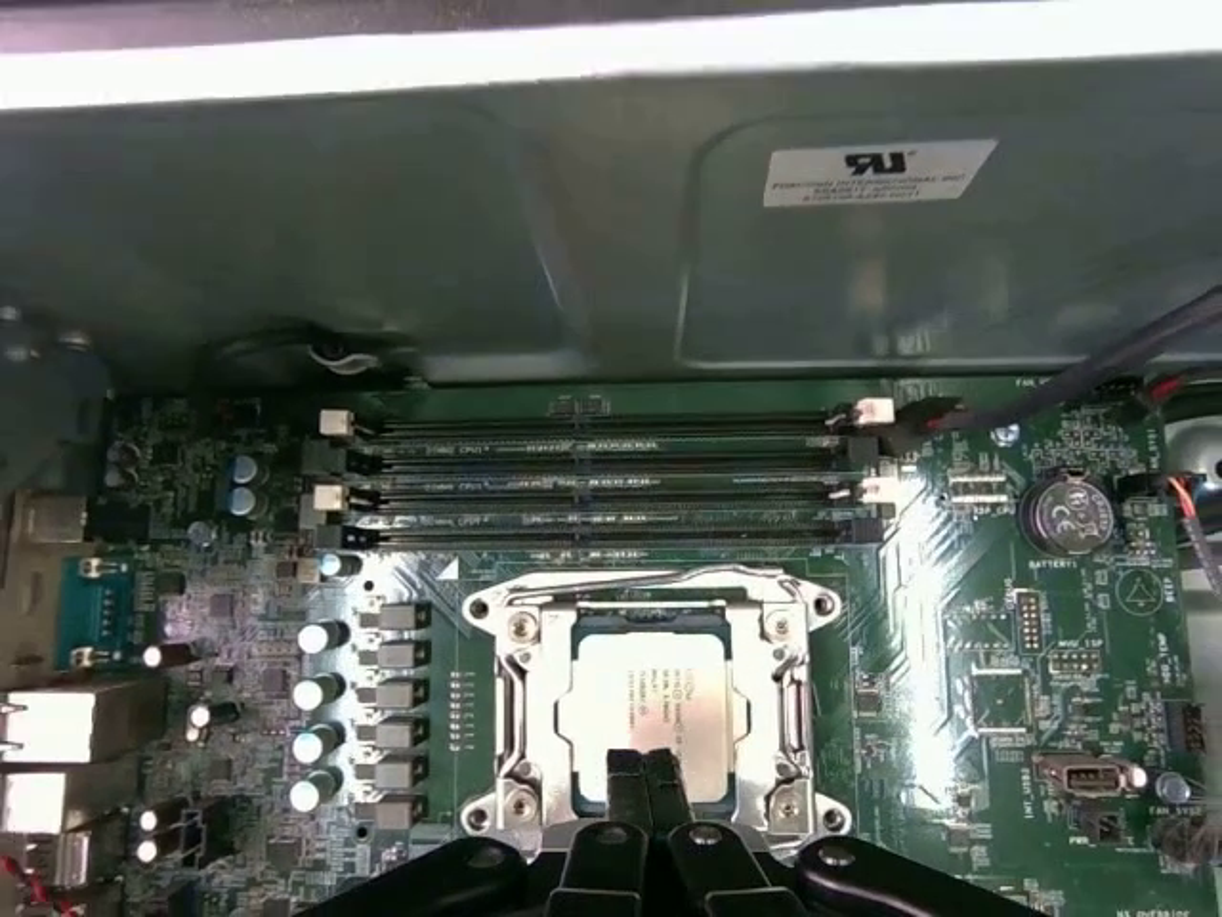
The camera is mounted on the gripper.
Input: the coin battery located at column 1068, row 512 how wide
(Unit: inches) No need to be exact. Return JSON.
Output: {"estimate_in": 1}
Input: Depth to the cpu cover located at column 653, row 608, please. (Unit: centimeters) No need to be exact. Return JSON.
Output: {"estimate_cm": 20}
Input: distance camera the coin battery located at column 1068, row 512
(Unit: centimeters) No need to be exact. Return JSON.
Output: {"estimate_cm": 20}
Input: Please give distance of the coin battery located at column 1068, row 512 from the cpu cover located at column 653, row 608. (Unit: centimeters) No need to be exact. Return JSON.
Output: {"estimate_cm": 11}
